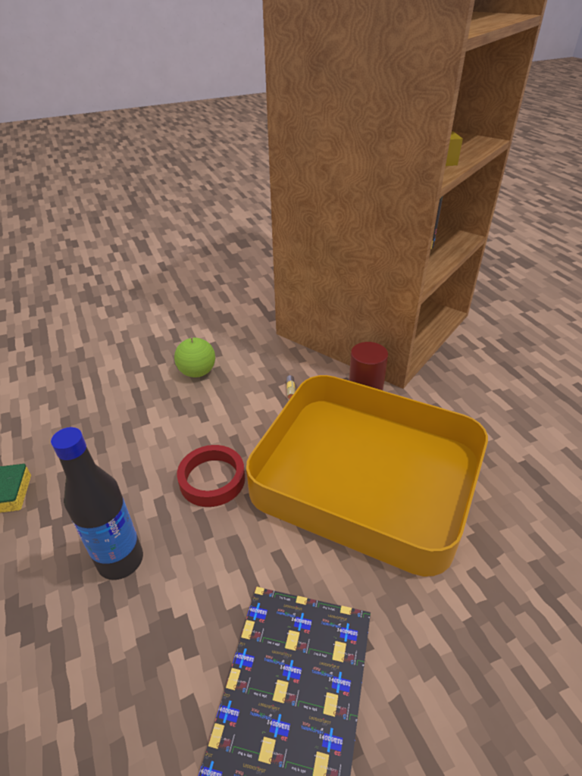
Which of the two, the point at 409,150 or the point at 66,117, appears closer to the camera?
the point at 409,150

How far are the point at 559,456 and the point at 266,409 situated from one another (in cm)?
47.2

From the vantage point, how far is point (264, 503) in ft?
2.318

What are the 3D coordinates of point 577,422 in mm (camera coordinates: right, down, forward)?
(473, 57, 847)

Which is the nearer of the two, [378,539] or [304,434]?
[378,539]

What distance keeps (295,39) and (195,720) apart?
836 mm

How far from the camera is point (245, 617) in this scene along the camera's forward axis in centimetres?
61.1

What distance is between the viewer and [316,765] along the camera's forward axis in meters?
0.493

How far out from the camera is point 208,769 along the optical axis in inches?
19.34

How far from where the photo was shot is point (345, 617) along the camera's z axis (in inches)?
23.59

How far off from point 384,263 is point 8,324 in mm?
804

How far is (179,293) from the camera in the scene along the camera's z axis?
3.854 feet

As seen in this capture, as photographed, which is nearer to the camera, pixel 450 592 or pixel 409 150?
pixel 450 592

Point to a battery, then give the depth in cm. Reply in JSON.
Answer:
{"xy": [290, 386], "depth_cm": 90.5}

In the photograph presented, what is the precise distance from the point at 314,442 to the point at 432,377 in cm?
27.5

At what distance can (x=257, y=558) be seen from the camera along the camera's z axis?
669 mm

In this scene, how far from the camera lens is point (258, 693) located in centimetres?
54.0

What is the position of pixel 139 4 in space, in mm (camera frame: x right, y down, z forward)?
(-672, -1699, 2266)
